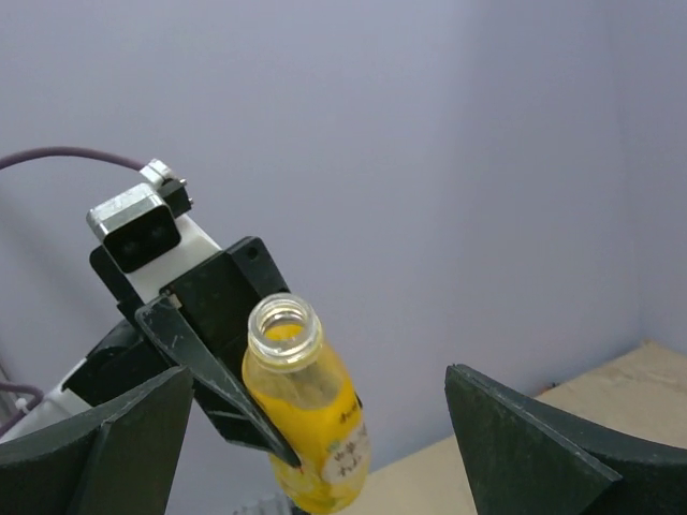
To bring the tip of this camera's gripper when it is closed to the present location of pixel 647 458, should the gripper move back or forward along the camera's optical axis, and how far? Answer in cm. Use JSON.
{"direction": "back", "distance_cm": 8.1}

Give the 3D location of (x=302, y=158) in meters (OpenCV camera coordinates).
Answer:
(-0.061, -0.146, 0.685)

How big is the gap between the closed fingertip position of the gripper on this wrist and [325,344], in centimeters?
6.9

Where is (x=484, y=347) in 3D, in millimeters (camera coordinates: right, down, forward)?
(246, 157, 823)

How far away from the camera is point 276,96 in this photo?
2.167 feet

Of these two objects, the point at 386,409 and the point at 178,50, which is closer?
the point at 178,50

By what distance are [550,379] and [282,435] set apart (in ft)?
2.527

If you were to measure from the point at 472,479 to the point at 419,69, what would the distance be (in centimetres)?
67.7

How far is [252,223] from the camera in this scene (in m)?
0.687

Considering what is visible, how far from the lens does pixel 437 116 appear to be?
0.722 metres

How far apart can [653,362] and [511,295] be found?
28.7cm

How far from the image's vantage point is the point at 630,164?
0.805m

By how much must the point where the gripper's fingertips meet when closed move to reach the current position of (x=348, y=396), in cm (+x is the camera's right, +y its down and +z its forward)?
(1.0, 3.3, 9.0)

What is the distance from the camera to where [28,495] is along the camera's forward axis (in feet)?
0.200

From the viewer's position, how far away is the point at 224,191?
66.9 centimetres

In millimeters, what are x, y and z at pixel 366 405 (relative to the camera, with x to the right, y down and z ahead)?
(38, 251, 790)

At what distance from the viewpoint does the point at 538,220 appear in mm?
799

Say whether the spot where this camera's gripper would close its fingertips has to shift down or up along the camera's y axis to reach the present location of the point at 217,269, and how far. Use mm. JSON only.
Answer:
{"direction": "up", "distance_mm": 30}

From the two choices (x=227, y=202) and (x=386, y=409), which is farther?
(x=386, y=409)

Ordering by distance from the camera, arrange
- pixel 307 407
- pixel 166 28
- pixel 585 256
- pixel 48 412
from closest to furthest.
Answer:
pixel 307 407, pixel 48 412, pixel 166 28, pixel 585 256

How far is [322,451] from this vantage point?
0.232 metres

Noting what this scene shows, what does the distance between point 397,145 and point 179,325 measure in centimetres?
53.3

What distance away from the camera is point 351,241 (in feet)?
2.391

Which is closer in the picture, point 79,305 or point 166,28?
point 166,28

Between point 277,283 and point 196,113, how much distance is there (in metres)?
0.435

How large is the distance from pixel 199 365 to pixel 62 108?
0.522 metres

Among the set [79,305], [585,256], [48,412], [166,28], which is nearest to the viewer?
[48,412]
